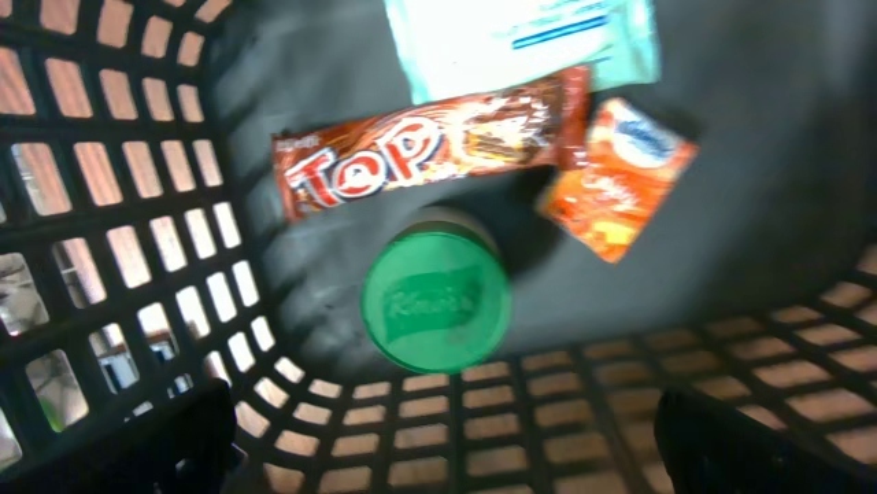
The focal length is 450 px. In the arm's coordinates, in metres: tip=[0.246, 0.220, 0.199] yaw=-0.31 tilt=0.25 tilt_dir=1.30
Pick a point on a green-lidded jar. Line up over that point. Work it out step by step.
Green-lidded jar: at (436, 292)
Spot straight below the gripper: (441, 281)
Gap right in the picture ≈ -0.002 m
Gap up in the picture ≈ -0.006 m
Picture right, in the arm's axes = (cos(yaw), sin(yaw)) = (cos(-0.31), sin(-0.31)) = (0.952, -0.305)
Picture up, in the arm's axes = (-sin(yaw), cos(yaw)) = (0.305, 0.952)
Move = gap right × picture right + gap up × picture up = -0.002 × (0.952, -0.305) + (-0.006) × (0.305, 0.952) = (-0.004, -0.005) m
New position = tip + move = (0.246, 0.220) + (-0.004, -0.005) = (0.242, 0.215) m
Length of the move = √((-0.004)² + (-0.005)²) = 0.006 m
Lined up before moving (within 0.02 m)? 0.006 < 0.02, so yes
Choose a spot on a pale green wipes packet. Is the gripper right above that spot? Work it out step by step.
Pale green wipes packet: at (476, 45)
Spot straight below the gripper: (441, 281)
Gap right in the picture ≈ 0.016 m
Gap up in the picture ≈ 0.107 m
Picture right, in the arm's axes = (cos(yaw), sin(yaw)) = (cos(-0.31), sin(-0.31)) = (0.952, -0.305)
Picture up, in the arm's axes = (-sin(yaw), cos(yaw)) = (0.305, 0.952)
Move = gap right × picture right + gap up × picture up = 0.016 × (0.952, -0.305) + 0.107 × (0.305, 0.952) = (0.048, 0.097) m
New position = tip + move = (0.246, 0.220) + (0.048, 0.097) = (0.294, 0.317) m
Length of the move = √(0.048² + 0.097²) = 0.108 m
Lined up (within 0.02 m)? 0.108 ≥ 0.02, so no
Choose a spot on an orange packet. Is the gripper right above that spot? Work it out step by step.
Orange packet: at (600, 201)
Spot straight below the gripper: (441, 281)
Gap right in the picture ≈ 0.083 m
Gap up in the picture ≈ 0.030 m
Picture right, in the arm's axes = (cos(yaw), sin(yaw)) = (cos(-0.31), sin(-0.31)) = (0.952, -0.305)
Picture up, in the arm's axes = (-sin(yaw), cos(yaw)) = (0.305, 0.952)
Move = gap right × picture right + gap up × picture up = 0.083 × (0.952, -0.305) + 0.030 × (0.305, 0.952) = (0.088, 0.003) m
New position = tip + move = (0.246, 0.220) + (0.088, 0.003) = (0.334, 0.223) m
Length of the move = √(0.088² + 0.003²) = 0.088 m
Lined up (within 0.02 m)? 0.088 ≥ 0.02, so no
